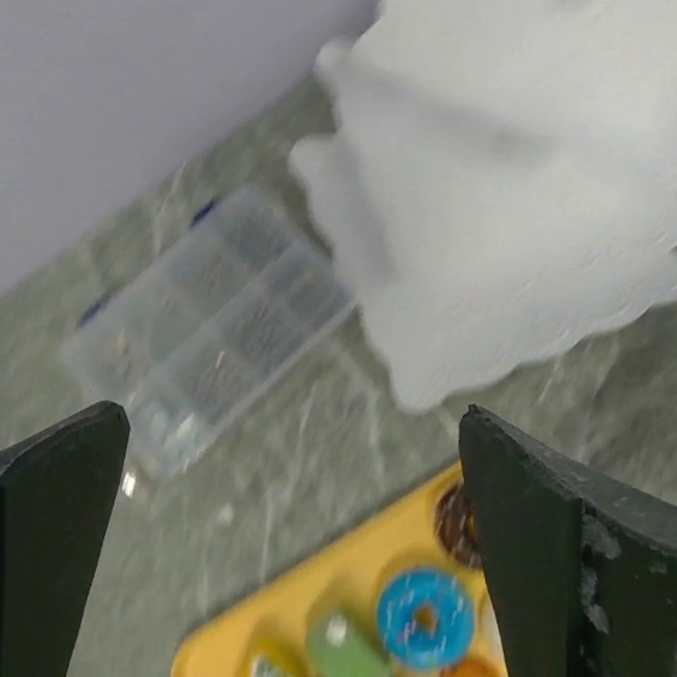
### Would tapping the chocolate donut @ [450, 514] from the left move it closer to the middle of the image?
no

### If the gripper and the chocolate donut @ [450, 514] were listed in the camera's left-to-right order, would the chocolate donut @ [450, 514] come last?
yes

